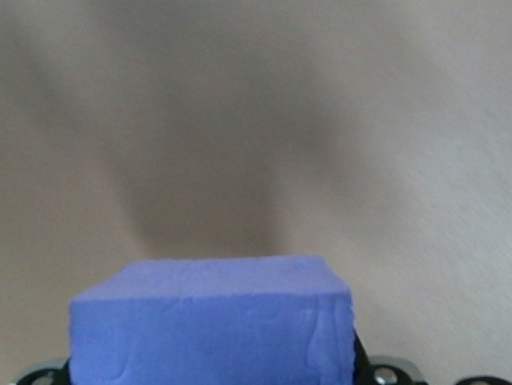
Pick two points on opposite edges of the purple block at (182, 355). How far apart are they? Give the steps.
Real size ≈ 5.8 cm
Opposite edges: (71, 355), (353, 355)
Size in the image = 353 - 71 = 282 px
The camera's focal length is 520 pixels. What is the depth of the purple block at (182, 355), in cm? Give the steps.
Distance = focal length × real size / size in the image = 520 × 5.8 / 282 = 10.7 cm
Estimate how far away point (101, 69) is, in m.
0.247
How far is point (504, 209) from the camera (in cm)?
22.0
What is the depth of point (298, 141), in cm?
23.3
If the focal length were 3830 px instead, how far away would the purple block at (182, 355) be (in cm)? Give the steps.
Distance = focal length × real size / size in the image = 3830 × 5.8 / 282 = 78.8 cm
